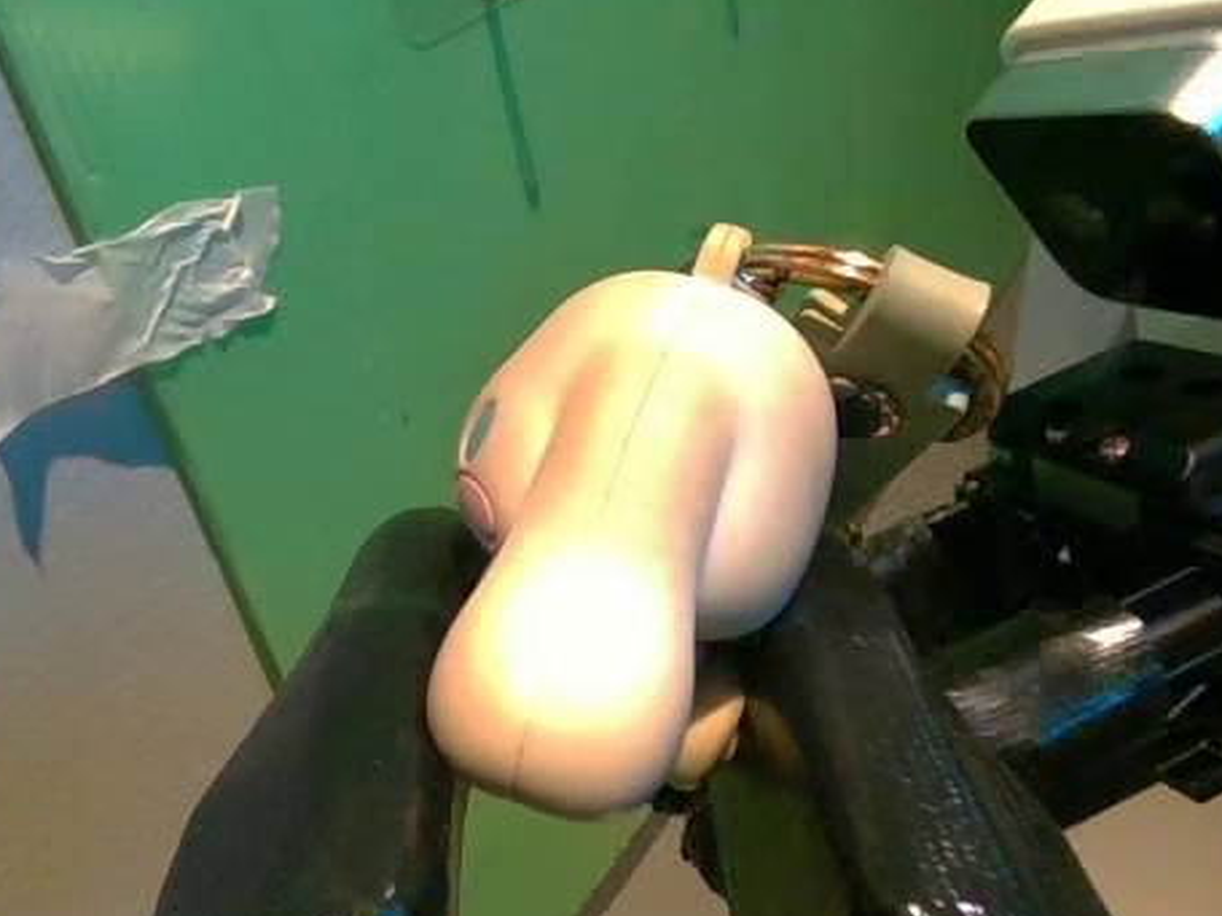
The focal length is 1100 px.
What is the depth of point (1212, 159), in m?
0.116
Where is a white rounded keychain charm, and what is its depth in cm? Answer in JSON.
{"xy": [643, 538], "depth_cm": 6.9}
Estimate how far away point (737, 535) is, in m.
0.073
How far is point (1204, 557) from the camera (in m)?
0.127
